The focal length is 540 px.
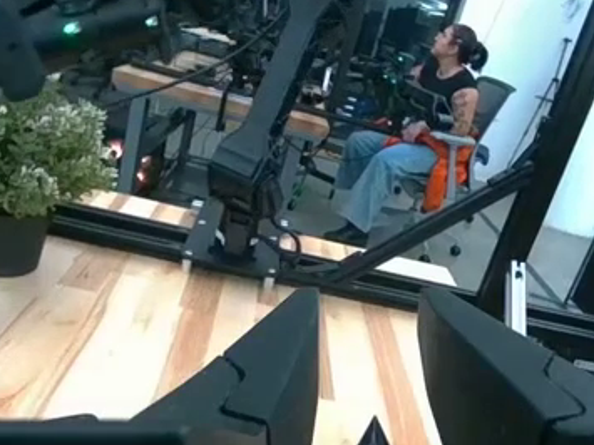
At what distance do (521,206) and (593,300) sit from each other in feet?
7.880

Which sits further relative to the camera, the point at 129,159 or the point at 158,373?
the point at 129,159

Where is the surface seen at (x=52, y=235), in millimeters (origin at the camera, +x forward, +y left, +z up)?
(702, 310, -16)

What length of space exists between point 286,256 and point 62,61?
1.357ft

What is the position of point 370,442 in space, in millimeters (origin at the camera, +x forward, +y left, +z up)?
(436, -60, -178)

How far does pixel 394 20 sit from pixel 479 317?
416.4 cm

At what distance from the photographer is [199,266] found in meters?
0.720

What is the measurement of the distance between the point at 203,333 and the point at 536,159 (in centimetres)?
44.8

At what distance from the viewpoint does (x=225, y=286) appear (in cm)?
68.8

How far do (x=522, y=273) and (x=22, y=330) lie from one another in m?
0.586

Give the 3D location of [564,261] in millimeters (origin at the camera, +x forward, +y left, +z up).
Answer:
(3389, -1720, -253)

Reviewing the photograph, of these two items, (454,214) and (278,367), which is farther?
(454,214)

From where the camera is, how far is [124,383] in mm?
486

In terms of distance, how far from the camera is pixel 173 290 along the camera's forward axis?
2.133ft

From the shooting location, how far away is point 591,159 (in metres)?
3.360

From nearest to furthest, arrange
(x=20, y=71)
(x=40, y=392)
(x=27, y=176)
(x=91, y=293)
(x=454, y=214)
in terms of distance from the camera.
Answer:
(x=20, y=71) → (x=40, y=392) → (x=27, y=176) → (x=91, y=293) → (x=454, y=214)

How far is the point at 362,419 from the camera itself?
1.684 ft

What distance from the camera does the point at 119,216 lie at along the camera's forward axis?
75.6 cm

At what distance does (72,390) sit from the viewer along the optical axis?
18.24 inches

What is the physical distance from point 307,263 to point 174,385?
0.998 ft

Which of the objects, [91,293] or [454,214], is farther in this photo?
[454,214]

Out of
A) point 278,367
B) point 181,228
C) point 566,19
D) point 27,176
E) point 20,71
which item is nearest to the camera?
point 278,367

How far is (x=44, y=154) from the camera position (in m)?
0.517
